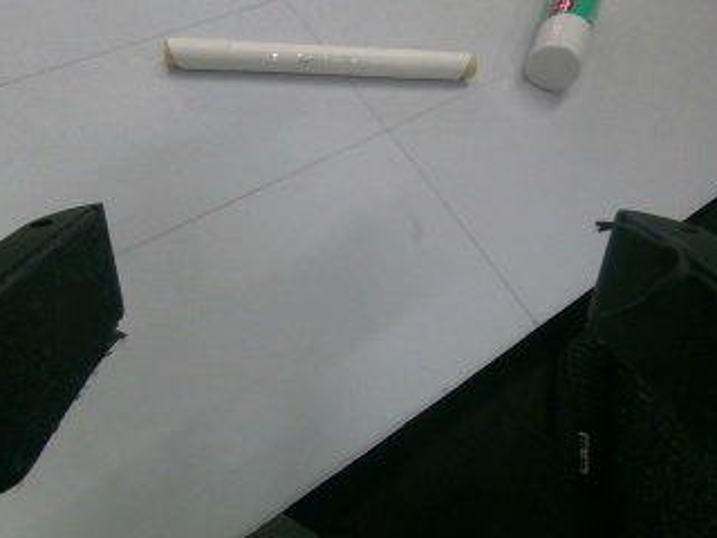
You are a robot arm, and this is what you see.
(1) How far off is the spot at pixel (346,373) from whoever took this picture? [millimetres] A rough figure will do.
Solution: 176 millimetres.
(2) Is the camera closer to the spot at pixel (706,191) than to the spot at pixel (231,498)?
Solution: No.
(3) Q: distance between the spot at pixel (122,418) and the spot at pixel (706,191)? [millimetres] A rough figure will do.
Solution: 283 millimetres.
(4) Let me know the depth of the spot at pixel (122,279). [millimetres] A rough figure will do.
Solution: 170 millimetres.
